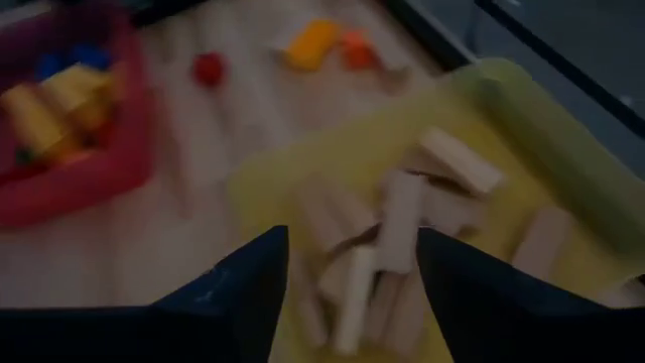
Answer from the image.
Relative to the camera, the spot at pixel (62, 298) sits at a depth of 29.6 cm.
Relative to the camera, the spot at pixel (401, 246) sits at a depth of 23.5 cm.
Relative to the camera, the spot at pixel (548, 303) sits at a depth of 6.0 cm.
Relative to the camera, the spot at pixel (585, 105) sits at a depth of 128.6 cm.
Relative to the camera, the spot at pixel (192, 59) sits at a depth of 42.7 cm.
